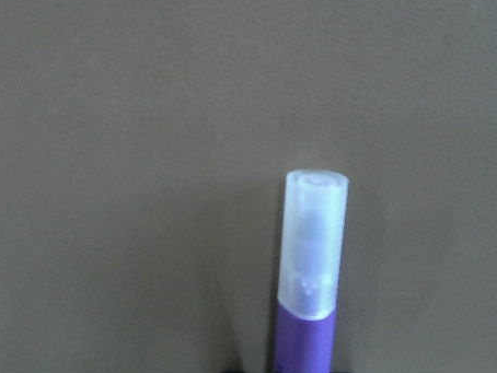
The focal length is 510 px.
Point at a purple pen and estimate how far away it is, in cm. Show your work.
Pixel: (314, 193)
Opposite edges: (279, 281), (336, 285)
Apparent size = √((336 − 279)² + (285 − 281)²) = 57 px
Physical size ≈ 1.5 cm
Distance = focal length × physical size ÷ apparent size = 510 × 1.5 ÷ 57 = 13.4 cm
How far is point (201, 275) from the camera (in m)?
0.144
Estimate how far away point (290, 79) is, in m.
0.131
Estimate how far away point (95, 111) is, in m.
0.133
